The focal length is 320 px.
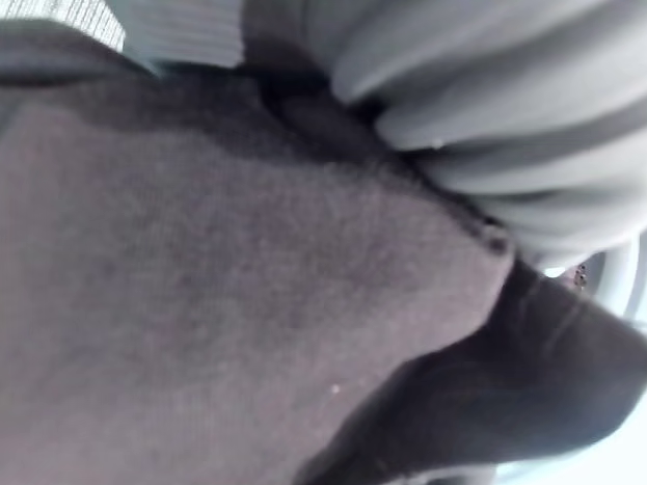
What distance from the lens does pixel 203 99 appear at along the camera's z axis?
0.064 meters

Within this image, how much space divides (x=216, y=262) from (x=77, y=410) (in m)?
0.035

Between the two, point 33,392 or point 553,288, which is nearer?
point 33,392

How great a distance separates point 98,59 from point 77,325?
0.164 ft

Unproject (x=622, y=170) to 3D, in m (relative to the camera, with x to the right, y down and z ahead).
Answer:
(0.063, -0.015, 0.067)

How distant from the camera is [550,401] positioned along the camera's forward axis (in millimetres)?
75

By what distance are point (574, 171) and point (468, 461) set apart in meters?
0.067

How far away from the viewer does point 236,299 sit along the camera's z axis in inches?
2.84

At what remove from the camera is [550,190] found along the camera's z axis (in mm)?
73

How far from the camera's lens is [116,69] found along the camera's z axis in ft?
0.214

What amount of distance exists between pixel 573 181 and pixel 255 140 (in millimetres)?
72

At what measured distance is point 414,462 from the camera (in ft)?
0.238

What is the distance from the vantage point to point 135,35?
6.7 centimetres

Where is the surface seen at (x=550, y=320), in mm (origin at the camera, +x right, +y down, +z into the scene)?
(57, 19, 78)

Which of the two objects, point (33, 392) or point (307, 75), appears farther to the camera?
point (307, 75)

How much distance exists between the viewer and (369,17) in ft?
0.152

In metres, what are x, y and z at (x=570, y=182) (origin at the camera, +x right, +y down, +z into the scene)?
(0.054, -0.013, 0.070)

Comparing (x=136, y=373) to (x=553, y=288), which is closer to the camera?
(x=136, y=373)

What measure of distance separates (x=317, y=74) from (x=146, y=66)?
1.37 inches

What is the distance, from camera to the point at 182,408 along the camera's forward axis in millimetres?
52

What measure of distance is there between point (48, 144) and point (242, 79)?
0.036 m
